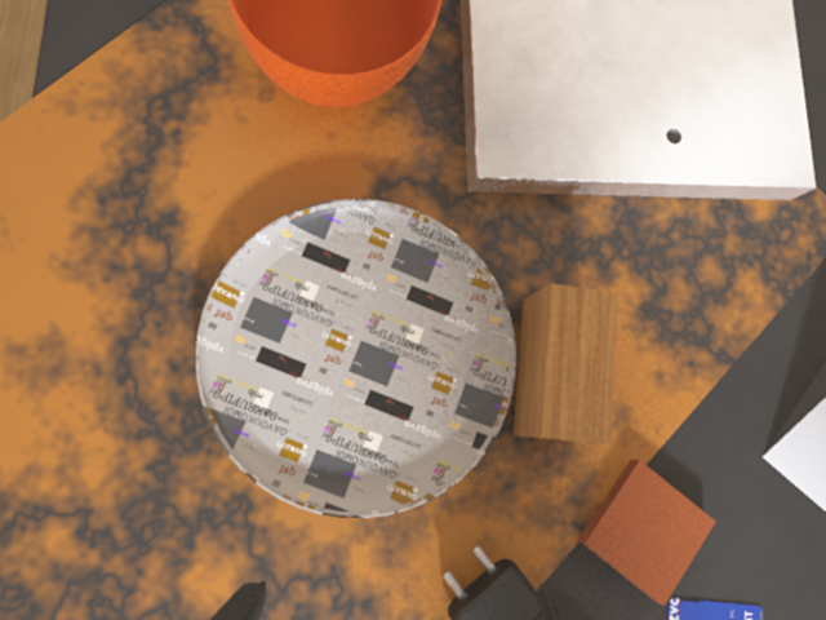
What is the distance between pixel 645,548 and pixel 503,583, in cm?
8.2
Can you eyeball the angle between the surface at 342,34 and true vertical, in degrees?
90
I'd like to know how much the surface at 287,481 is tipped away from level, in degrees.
24
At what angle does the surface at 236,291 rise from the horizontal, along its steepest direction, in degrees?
21
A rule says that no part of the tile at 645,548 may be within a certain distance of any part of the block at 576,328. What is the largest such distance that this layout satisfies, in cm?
3.1
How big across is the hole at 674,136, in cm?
1.0
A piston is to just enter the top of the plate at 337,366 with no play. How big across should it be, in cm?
15.9
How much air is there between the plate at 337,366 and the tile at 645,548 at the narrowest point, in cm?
7.0
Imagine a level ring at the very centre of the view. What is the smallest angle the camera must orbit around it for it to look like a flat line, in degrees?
77
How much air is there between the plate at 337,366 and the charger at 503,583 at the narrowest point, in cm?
3.1
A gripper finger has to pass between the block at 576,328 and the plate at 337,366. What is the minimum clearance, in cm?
0.5
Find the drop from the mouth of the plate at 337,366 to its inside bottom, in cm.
1.0
